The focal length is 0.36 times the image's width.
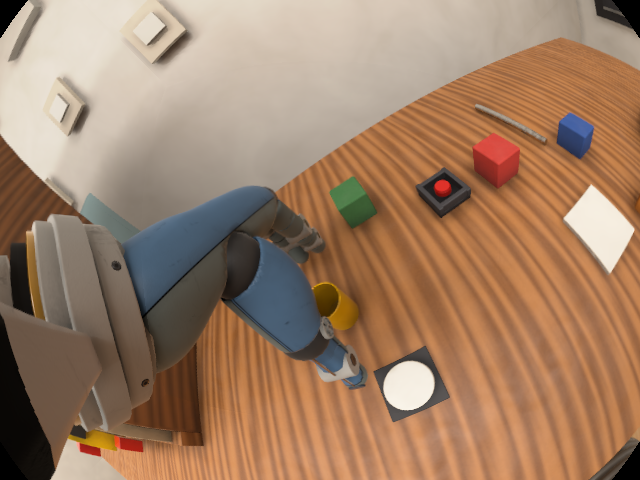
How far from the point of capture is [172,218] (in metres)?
0.092

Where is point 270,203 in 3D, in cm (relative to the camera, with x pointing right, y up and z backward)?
(-3.8, 2.8, -17.2)

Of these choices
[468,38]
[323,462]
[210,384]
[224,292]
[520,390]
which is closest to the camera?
[224,292]

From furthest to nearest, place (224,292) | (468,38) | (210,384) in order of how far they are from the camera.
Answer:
(468,38), (210,384), (224,292)

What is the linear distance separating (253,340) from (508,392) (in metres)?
0.373

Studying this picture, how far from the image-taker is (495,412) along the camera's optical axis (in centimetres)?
13.2

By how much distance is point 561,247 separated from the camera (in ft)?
0.544

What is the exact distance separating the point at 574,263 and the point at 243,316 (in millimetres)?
347

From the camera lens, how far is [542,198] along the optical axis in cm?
20.6

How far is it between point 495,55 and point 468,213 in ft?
4.721

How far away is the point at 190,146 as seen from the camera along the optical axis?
0.822m

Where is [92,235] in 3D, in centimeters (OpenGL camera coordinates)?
(-8.1, 0.2, -5.2)

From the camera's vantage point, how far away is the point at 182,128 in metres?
0.757

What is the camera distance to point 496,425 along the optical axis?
0.403 feet

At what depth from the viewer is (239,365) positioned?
1.106ft

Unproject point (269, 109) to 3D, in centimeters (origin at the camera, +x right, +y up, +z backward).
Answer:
(-20.9, 54.0, -82.2)

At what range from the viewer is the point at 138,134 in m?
0.691

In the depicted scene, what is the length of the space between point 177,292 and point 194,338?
25 millimetres

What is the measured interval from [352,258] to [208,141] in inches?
33.63

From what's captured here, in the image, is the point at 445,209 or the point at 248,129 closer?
the point at 445,209

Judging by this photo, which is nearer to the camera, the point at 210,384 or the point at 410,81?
the point at 210,384

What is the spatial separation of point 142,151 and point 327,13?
974 mm

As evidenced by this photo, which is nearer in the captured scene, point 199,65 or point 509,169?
point 509,169
